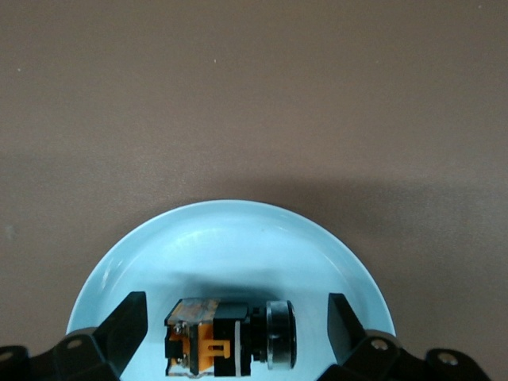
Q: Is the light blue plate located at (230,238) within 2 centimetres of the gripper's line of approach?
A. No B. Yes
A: A. No
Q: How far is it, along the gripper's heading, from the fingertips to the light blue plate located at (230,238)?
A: 1.7 centimetres
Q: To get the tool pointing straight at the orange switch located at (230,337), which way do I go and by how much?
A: left: 0.3 centimetres, then down: 0.9 centimetres
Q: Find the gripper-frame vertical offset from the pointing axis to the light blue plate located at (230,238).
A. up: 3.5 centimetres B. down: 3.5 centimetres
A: A. up: 3.5 centimetres
